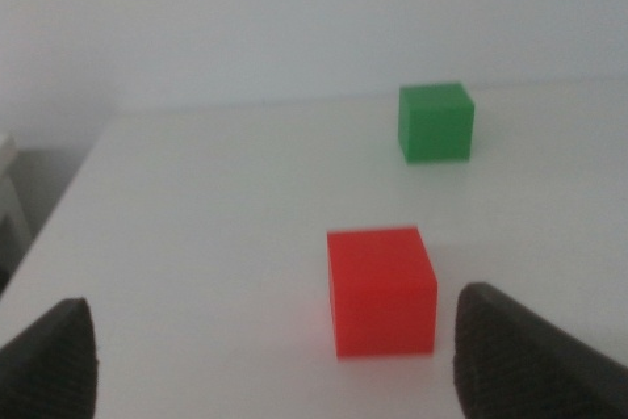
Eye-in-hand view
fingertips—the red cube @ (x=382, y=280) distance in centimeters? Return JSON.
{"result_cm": 19.6}

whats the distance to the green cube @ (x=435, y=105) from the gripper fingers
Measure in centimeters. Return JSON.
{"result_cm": 40.2}

